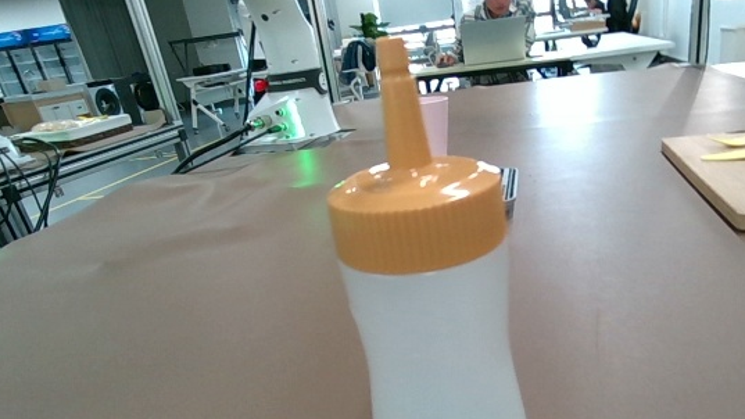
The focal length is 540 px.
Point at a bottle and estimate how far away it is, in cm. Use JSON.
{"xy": [419, 225], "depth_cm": 13.9}
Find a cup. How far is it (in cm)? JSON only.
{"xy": [434, 106], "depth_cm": 60.7}
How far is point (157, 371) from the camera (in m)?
0.377
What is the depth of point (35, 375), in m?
0.389
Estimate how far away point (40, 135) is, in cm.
166.3
